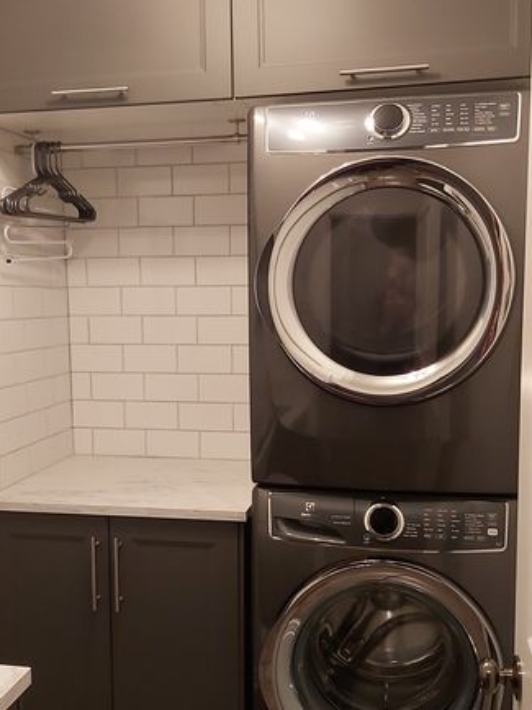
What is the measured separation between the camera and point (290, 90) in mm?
2150

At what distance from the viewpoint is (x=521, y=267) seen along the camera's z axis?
1.91m

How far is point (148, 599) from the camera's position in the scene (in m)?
2.30

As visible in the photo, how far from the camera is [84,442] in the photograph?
2.97m

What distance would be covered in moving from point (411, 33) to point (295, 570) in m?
1.39

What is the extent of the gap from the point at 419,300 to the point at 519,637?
90cm

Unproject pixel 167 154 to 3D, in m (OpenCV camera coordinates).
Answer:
(-0.34, -0.69, 2.80)

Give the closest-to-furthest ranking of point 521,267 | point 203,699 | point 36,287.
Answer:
point 521,267 < point 203,699 < point 36,287

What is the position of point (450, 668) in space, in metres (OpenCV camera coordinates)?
(0.47, 0.80, 2.04)

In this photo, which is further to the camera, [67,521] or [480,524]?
[67,521]

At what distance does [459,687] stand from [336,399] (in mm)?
795

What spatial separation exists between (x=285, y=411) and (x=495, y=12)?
3.64ft

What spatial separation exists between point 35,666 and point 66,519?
0.48m

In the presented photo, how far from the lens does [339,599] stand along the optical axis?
2056mm

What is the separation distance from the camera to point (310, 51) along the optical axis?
2132mm

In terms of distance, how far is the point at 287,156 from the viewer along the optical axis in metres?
1.99

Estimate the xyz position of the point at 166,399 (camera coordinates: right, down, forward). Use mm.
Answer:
(-361, 163, 2892)

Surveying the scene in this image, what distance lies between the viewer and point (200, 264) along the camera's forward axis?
2.82 meters

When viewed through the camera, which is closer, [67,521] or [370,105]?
[370,105]

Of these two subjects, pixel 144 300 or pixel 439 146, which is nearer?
pixel 439 146

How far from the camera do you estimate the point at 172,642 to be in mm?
2289

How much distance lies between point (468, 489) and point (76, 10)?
1.66 meters

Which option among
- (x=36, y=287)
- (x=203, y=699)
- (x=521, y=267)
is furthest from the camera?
(x=36, y=287)
